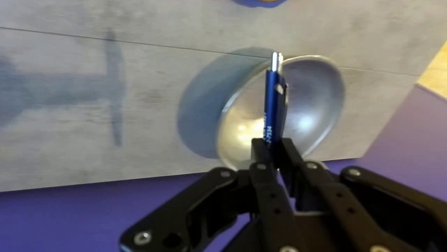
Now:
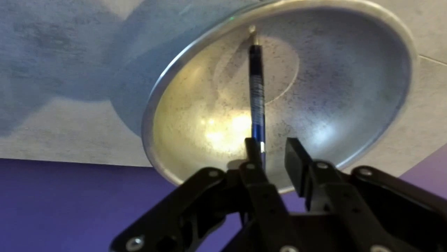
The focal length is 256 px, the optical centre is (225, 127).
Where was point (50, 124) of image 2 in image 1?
[140, 151]
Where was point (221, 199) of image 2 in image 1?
on the gripper
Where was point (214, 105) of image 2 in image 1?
[240, 120]
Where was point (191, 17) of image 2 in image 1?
[225, 72]
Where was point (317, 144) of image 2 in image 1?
[305, 131]
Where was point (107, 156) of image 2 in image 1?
[171, 169]
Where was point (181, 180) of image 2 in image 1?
[233, 166]
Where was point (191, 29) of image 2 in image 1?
[225, 78]
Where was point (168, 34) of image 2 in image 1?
[213, 83]
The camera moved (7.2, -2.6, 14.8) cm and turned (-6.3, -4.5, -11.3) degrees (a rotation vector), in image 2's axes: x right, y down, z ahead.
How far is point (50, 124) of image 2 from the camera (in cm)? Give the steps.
Match in image 1: (140, 151)
Lens distortion: small
Without the rotation = (140, 151) rotated by (6.3, 4.5, 11.3) degrees = (162, 108)
Shift in x = 162 − 50 = 112 px
Pixels from centre = 162 − 225 = -63 px
Depth = (focal length × move right − pixels from centre × move ahead) ÷ shift = (256 × 7.2 − (-63) × 14.8) ÷ 112 = (1843.2 − (-932.4)) ÷ 112 = 2775.6 ÷ 112 = 24.8 cm
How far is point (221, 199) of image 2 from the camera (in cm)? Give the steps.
Match in image 1: it moves with the camera, so can't triangulate
Depth by eye ≈ 11.8 cm
